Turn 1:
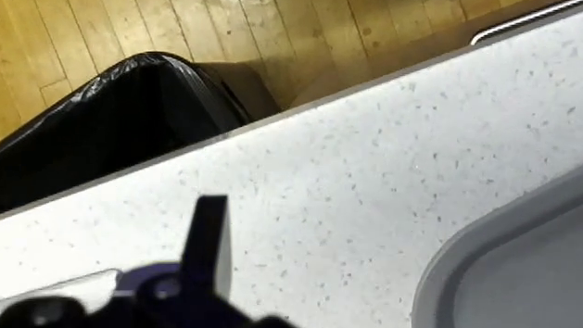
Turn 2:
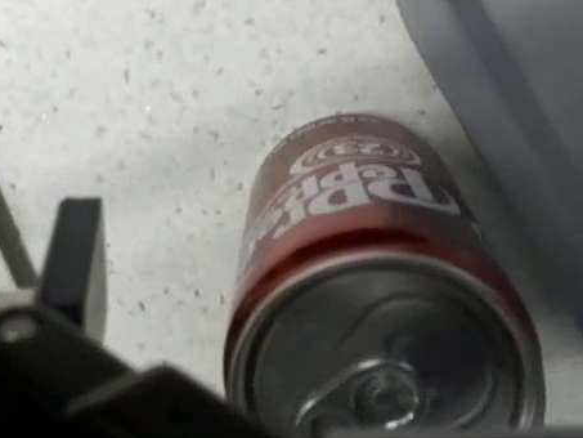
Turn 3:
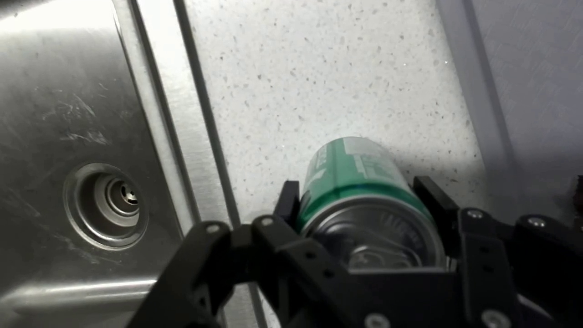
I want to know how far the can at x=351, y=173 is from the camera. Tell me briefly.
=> Along the camera's viewing axis, the can at x=351, y=173 is 14.2 centimetres out.
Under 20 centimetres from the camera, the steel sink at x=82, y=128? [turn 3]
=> No
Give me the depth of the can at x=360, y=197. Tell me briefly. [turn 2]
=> Measured from the camera, the can at x=360, y=197 is 18.8 centimetres away.
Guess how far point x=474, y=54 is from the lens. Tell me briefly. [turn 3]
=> Point x=474, y=54 lies at roughly 19.4 centimetres from the camera.
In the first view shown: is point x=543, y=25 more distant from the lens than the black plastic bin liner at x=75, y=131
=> No
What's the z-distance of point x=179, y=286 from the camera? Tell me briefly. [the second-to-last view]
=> The estimated depth of point x=179, y=286 from the camera is 27.8 centimetres.
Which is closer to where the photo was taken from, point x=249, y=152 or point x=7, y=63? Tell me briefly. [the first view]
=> The nearer to the camera, of point x=249, y=152 and point x=7, y=63, is point x=249, y=152.
